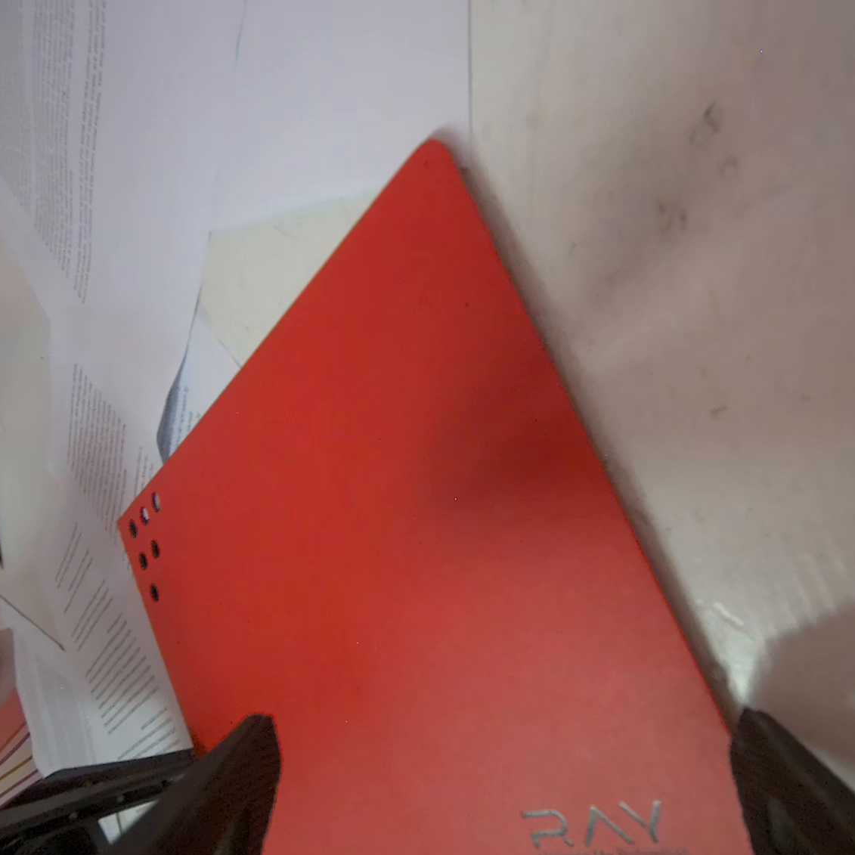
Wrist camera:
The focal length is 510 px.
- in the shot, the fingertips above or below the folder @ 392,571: below
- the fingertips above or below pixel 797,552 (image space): below
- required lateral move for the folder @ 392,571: left
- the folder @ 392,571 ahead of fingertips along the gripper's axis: 5.9 centimetres
